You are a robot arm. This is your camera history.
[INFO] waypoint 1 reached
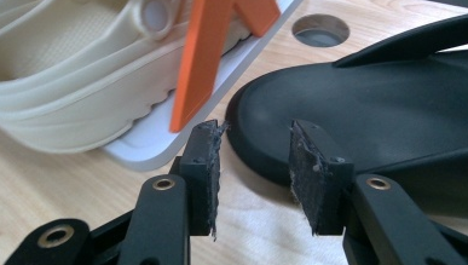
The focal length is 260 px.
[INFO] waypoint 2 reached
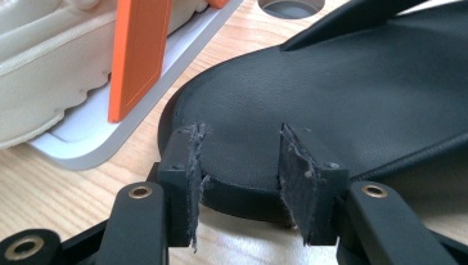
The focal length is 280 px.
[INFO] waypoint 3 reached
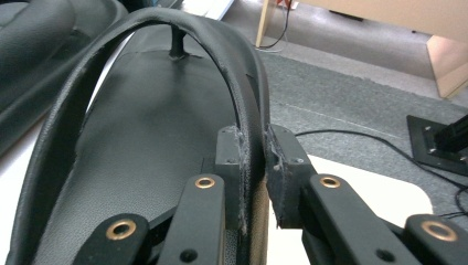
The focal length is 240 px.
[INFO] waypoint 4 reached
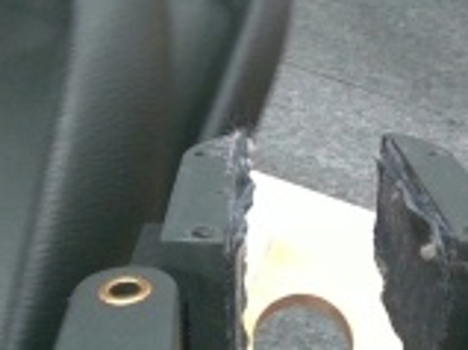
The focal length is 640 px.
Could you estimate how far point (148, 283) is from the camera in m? around 0.071 metres
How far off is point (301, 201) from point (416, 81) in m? around 1.011 metres
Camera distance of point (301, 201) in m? around 0.366 metres
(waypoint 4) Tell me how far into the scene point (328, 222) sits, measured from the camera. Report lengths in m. around 0.357 metres
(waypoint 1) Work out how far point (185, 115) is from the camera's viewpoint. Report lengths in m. around 0.162 metres
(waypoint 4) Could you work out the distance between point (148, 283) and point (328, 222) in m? around 0.293 metres
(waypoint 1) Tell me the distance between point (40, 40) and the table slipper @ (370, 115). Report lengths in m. around 0.207 metres
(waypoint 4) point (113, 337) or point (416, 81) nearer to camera point (113, 337)
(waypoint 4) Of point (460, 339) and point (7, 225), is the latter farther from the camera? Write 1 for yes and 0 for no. 1
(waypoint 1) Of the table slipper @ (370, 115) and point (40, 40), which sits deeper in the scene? point (40, 40)
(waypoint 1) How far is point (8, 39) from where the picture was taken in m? around 0.155 metres
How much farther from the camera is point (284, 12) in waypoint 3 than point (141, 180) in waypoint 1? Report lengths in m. 1.628 metres
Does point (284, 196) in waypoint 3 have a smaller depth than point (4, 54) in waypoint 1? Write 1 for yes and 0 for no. 1
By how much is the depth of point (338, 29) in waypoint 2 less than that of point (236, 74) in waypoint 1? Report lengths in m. 0.034 metres
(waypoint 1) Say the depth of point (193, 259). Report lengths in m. around 0.132 metres
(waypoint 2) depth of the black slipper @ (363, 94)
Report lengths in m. around 0.136 metres
